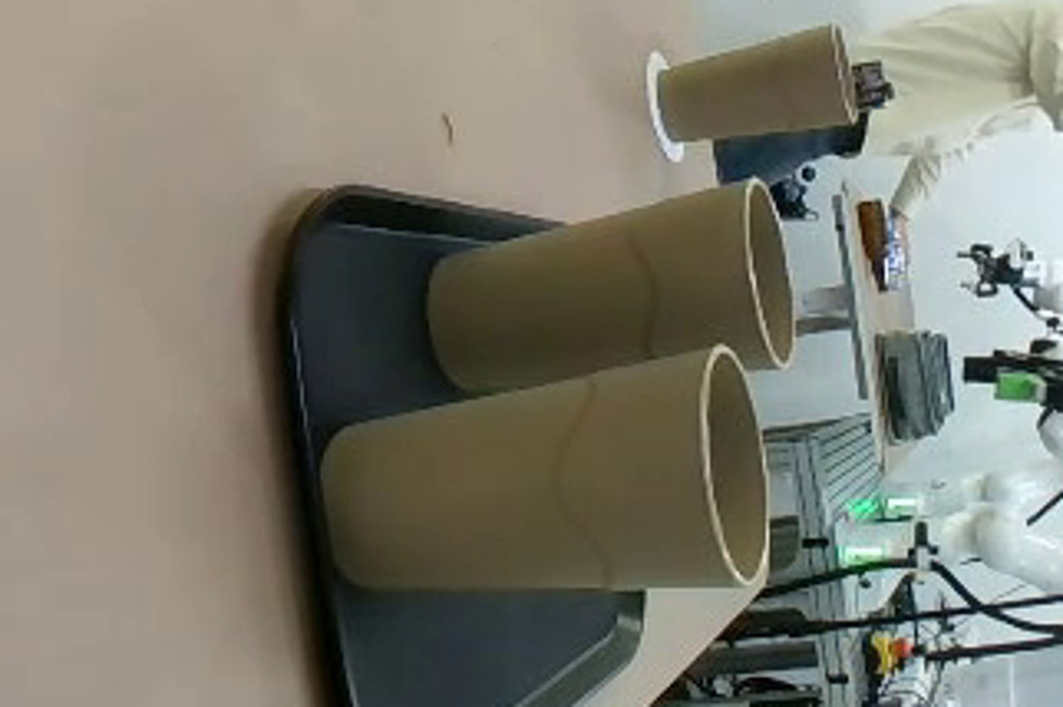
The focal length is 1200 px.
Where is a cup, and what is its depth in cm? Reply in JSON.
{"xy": [615, 477], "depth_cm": 38.4}
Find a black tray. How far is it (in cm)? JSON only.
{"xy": [447, 682], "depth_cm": 50.8}
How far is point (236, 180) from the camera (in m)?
0.412
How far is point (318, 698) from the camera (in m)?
0.417
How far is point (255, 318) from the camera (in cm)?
41.5
